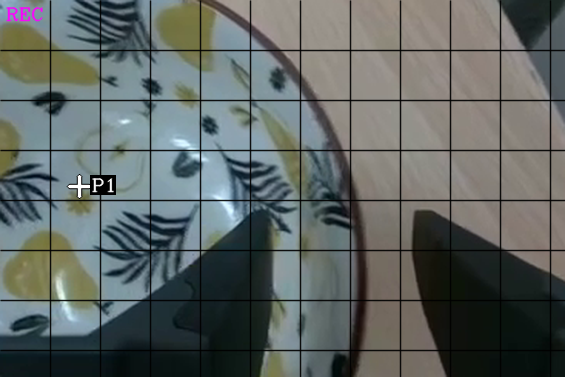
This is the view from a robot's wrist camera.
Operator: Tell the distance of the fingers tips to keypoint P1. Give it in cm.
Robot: 7.5 centimetres
